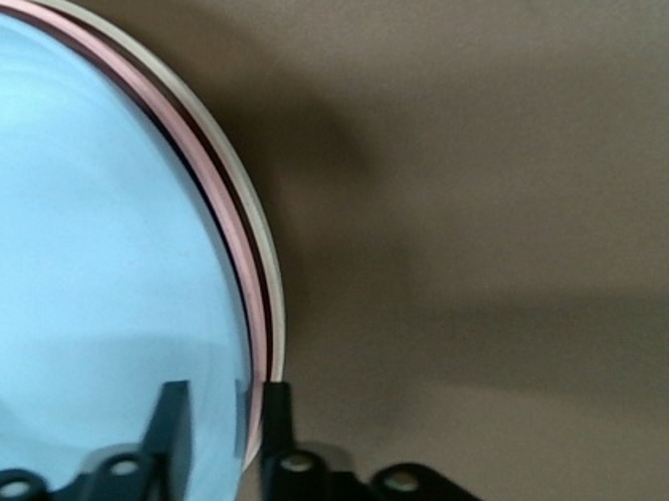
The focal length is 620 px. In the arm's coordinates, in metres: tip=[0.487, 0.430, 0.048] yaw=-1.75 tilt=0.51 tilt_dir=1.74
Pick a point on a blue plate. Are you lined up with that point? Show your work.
Blue plate: pixel (21, 270)
Where the gripper would land: (236, 402)
Gap right in the image ≈ -0.101 m
Gap up in the image ≈ 0.013 m
Image right, in the arm's axes = (cos(yaw), sin(yaw)) = (cos(-1.75), sin(-1.75)) = (-0.178, -0.984)
Image up, in the arm's axes = (-sin(yaw), cos(yaw)) = (0.984, -0.178)
Move = gap right × image right + gap up × image up = -0.101 × (-0.178, -0.984) + 0.013 × (0.984, -0.178) = (0.031, 0.097) m
Goal = tip + move = (0.487, 0.430) + (0.031, 0.097) = (0.518, 0.527) m
Length of the move = √(0.031² + 0.097²) = 0.102 m
Lined up (within 0.02 m)? 0.102 ≥ 0.02, so no
